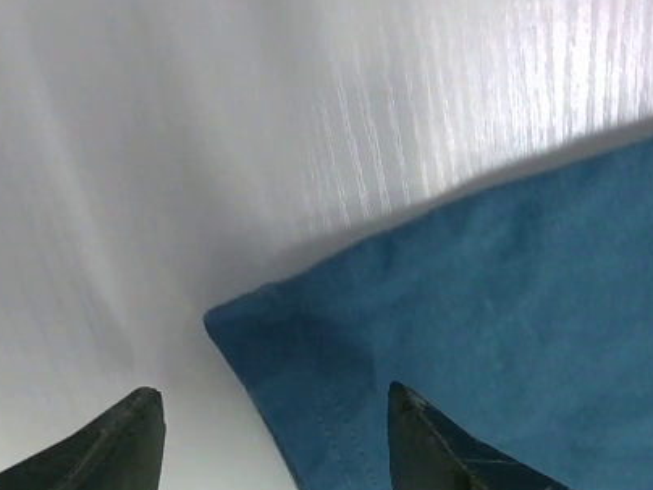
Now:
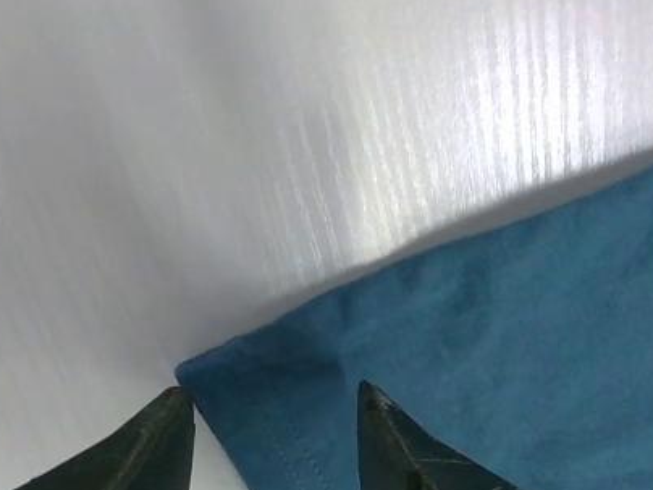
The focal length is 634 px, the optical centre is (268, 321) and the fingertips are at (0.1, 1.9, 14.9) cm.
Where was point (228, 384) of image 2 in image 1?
[257, 334]
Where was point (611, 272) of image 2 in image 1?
out of view
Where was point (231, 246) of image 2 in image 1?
[271, 180]
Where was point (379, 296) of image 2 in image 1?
[423, 242]
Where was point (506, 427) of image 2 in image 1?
[549, 389]
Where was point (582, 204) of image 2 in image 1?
[650, 145]
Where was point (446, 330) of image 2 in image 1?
[492, 279]
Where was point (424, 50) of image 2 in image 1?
out of view
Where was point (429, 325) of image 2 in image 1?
[473, 274]
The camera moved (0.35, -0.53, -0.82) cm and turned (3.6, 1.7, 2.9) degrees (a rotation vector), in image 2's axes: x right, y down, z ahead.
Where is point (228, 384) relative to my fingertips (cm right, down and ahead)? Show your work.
Match in image 1: (257, 334)
Lens distortion: small
Without the rotation = (257, 334) rotated by (-3.6, -1.7, -2.9) degrees = (240, 375)
Parallax in x = 240 − 228 = 12 px
Pixels from centre = 240 − 268 = -28 px
Depth = (focal length × move right − pixels from centre × move ahead) / parallax = (634 × 0.35 − (-28) × (-0.82)) / 12 = (221.9 − 22.96) / 12 = 198.94 / 12 = 16.6 cm
Right of the camera = (x − centre x) × depth / focal length = (228 − 268) × 16.6 / 634 = -1.0 cm
Down from the camera = (y − centre y) × depth / focal length = (384 − 321) × 16.6 / 634 = 1.6 cm
Offset = (right, down, depth) − fingertips = (-1.0, 1.6, 16.6) − (0.1, 1.9, 14.9) = (-1.1, -0.3, 1.7) cm
Between the fingers? maybe
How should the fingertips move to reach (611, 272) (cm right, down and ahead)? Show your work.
Match in image 1: out of view, so can't triangulate
Depth by eye ≈ 15.3 cm
Right of the camera = (x − centre x) × depth / focal length = (611 − 268) × 15.3 / 634 = 8.3 cm
Down from the camera = (y − centre y) × depth / focal length = (272 − 321) × 15.3 / 634 = -1.2 cm
Offset = (right, down, depth) − fingertips = (8.3, -1.2, 15.3) − (0.1, 1.9, 14.9) = (8.2, -3.1, 0.4) cm
Between the fingers? no
